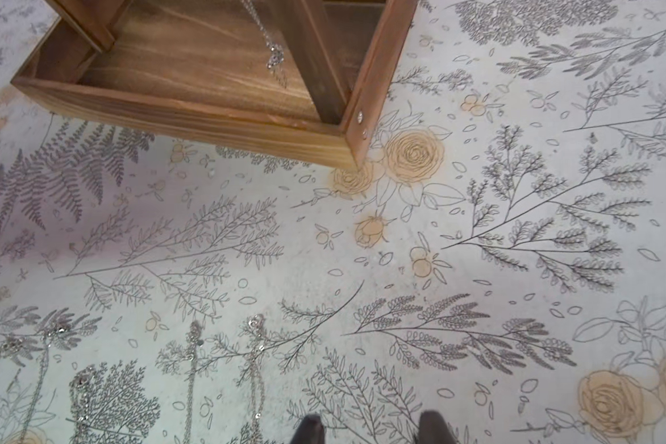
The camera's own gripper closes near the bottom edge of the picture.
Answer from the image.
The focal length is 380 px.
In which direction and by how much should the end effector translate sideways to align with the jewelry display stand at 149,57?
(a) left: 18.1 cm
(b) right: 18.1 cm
a
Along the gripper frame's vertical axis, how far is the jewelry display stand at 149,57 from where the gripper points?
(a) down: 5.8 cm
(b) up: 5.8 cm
b
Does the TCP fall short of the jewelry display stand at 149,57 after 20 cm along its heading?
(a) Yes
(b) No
a
